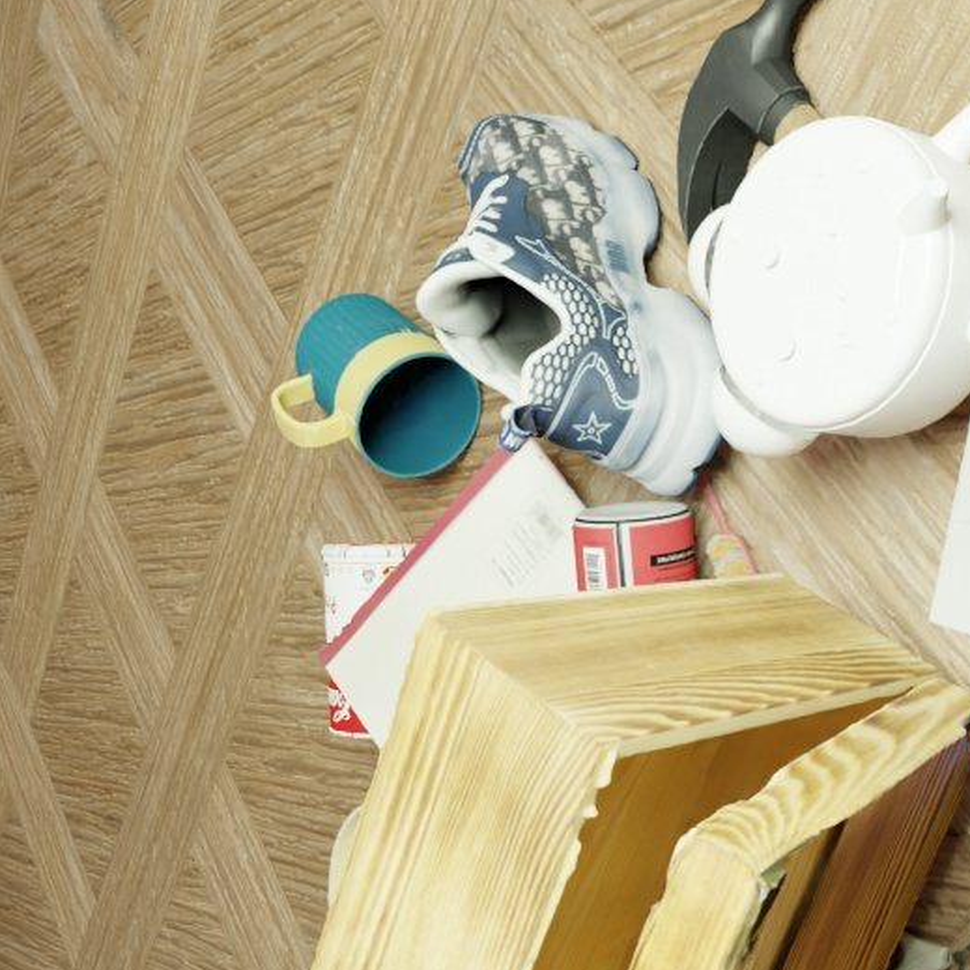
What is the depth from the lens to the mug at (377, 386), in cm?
106.3
